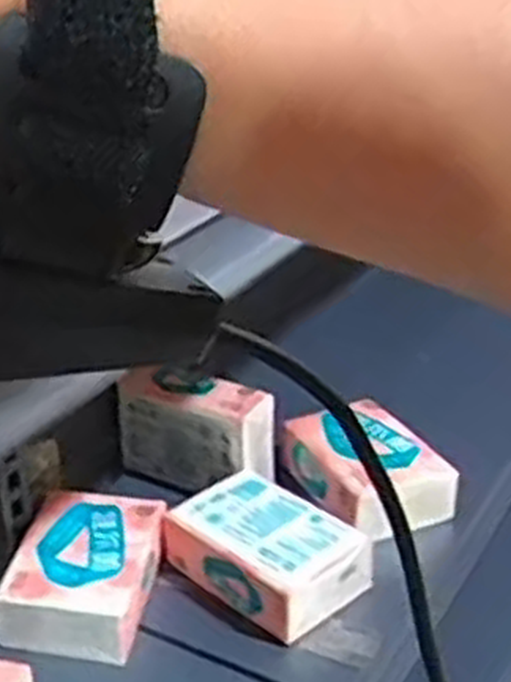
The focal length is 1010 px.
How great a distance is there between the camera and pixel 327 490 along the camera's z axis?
818mm

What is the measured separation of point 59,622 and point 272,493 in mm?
196

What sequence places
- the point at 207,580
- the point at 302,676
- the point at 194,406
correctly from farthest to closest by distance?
the point at 194,406 > the point at 207,580 > the point at 302,676

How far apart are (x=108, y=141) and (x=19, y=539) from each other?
0.614m

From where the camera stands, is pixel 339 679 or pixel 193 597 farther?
pixel 193 597

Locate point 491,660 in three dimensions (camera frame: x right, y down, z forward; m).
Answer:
(0.369, 0.499, 1.564)

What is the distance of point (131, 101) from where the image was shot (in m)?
0.161

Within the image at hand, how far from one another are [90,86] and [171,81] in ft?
0.042

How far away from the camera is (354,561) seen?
72.5cm

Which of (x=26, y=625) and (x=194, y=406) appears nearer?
(x=26, y=625)

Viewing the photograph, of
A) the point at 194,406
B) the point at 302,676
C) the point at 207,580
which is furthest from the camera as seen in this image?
the point at 194,406

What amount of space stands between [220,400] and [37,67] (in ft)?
2.197

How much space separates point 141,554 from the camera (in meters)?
0.714

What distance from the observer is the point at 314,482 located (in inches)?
32.77

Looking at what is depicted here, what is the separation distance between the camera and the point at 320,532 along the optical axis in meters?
0.734

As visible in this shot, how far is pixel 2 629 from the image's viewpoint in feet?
2.215

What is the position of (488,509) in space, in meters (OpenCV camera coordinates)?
(0.194, 0.141, 0.847)

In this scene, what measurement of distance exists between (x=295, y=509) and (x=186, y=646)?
134mm

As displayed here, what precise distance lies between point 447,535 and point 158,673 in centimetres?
28.7

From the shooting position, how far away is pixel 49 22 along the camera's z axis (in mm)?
157

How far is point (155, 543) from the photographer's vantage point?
28.59 inches

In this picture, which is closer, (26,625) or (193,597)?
(26,625)

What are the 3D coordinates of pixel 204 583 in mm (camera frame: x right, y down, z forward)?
(-38, 182, 742)
